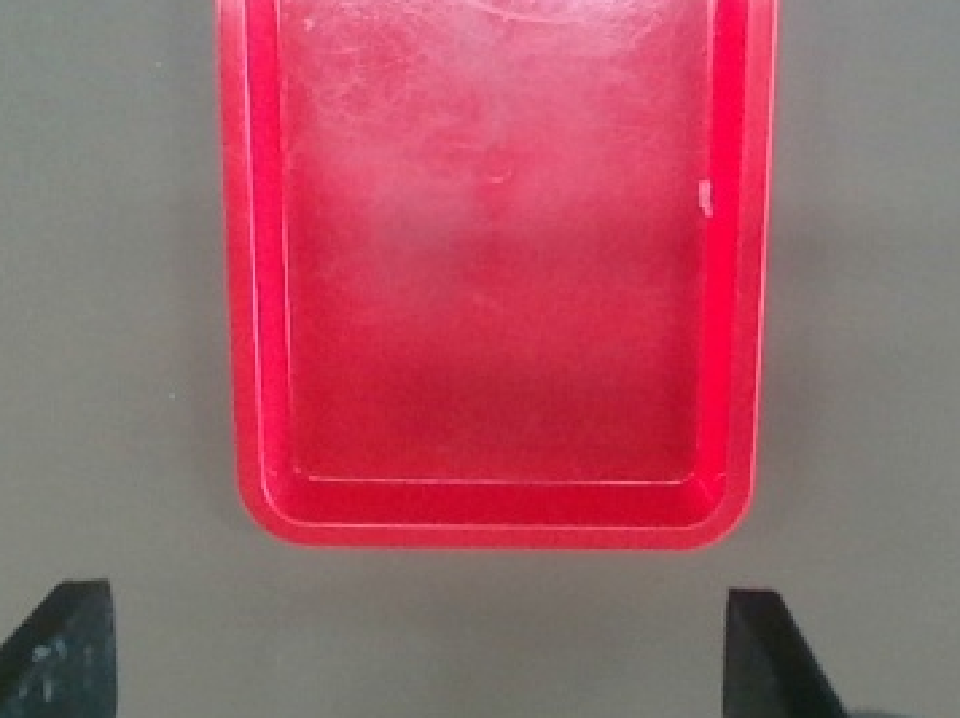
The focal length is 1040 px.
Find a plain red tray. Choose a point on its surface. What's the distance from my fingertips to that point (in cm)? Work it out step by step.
Where the fingertips would meet: at (430, 611), depth ≈ 16.4 cm
Plain red tray: at (501, 82), depth ≈ 52.7 cm
Forward = object depth − fingertip depth = 52.7 − 16.4 = 36.3 cm
Right of the fingertips ≈ 1.2 cm
Down from the fingertips ≈ -13.6 cm
Total distance = √(forward² + right² + down²) = √(36.3² + 1.2² + (-13.6)²) = 38.8 cm
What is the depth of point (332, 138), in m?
0.534
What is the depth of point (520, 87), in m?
0.528
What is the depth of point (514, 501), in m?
0.553
